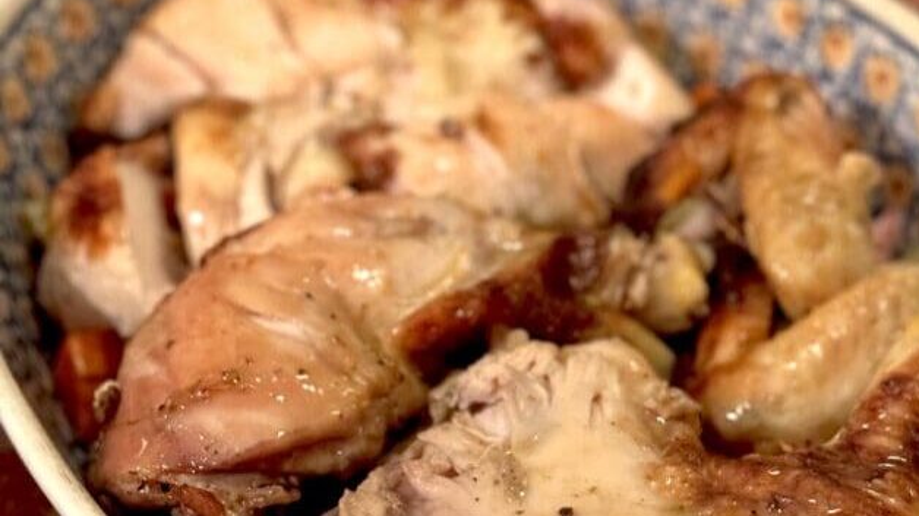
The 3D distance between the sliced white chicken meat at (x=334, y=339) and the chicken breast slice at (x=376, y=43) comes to 11.9cm.
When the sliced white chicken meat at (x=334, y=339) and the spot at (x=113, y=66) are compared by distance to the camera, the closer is the sliced white chicken meat at (x=334, y=339).
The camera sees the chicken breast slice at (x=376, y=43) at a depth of 50.5cm.
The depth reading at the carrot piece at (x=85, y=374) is 43.7cm.
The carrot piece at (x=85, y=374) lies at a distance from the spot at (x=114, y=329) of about 1.9cm.
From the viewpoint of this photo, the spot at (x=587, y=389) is 40.2cm away.
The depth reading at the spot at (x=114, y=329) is 45.4cm.
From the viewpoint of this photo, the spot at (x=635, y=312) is 44.5cm away.
